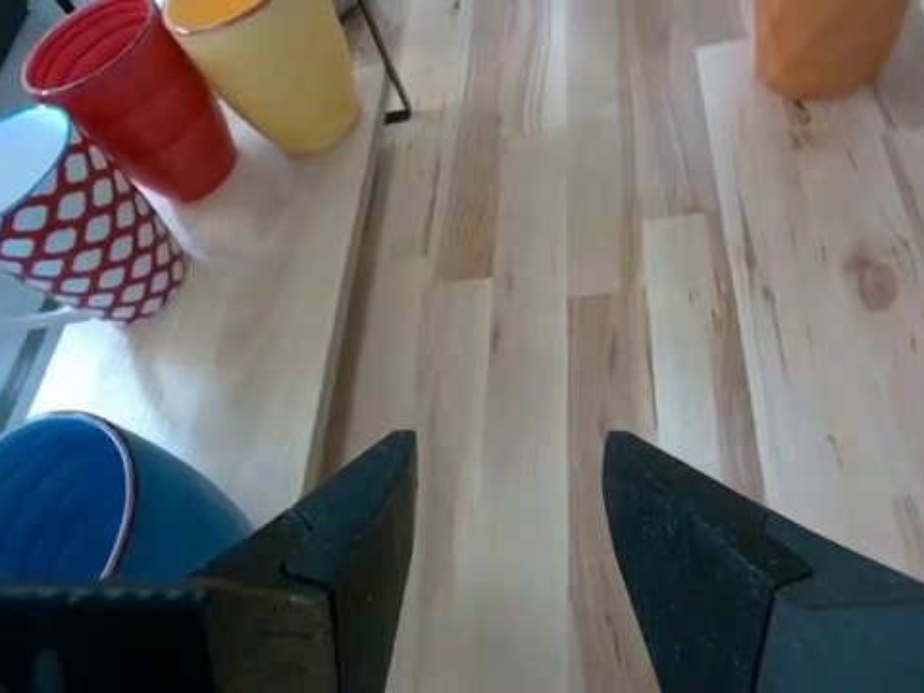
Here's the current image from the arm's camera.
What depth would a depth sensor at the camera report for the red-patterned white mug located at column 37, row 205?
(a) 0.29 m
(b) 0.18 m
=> (a) 0.29 m
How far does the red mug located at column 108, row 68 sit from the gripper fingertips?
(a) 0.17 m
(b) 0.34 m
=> (b) 0.34 m
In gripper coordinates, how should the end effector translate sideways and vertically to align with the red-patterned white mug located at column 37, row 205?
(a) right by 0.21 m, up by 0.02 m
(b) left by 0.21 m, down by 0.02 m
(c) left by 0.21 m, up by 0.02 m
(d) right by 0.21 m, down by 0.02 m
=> (c) left by 0.21 m, up by 0.02 m
